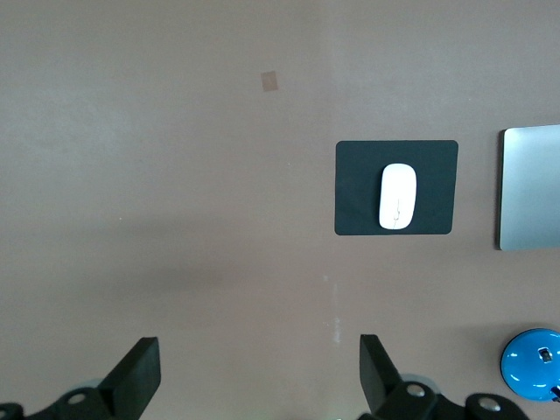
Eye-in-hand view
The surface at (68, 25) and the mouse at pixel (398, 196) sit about 0.597 metres from each other.
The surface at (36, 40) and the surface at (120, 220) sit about 0.309 metres from each other.
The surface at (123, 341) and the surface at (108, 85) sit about 0.461 metres from each other.
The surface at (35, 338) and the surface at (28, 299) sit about 0.079 metres from each other.
